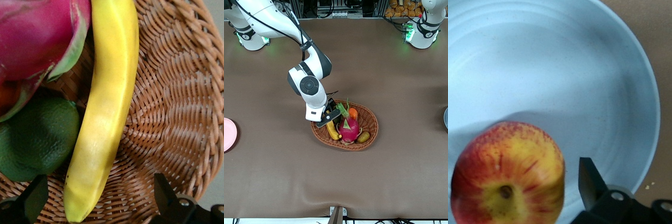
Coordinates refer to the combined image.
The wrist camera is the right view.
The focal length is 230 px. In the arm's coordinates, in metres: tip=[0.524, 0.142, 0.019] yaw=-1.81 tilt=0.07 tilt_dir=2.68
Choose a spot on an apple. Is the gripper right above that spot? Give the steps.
Apple: pixel (508, 174)
Going straight down, the gripper lands at: (511, 170)
Offset right in the picture ≈ 0.002 m
Offset up in the picture ≈ 0.020 m
Picture right, in the arm's axes = (cos(yaw), sin(yaw)) = (cos(-1.81), sin(-1.81)) = (-0.237, -0.972)
Picture up, in the arm's axes = (-sin(yaw), cos(yaw)) = (0.972, -0.237)
Move = offset right · picture right + offset up · picture up = 0.002 · (-0.237, -0.972) + 0.020 · (0.972, -0.237) = (0.019, -0.007) m
New position = tip + move = (0.524, 0.142) + (0.019, -0.007) = (0.543, 0.135) m
Length of the move = √(0.019² + (-0.007)²) = 0.02025 m
Lined up (within 0.02 m)? 0.02025 ≥ 0.02, so no
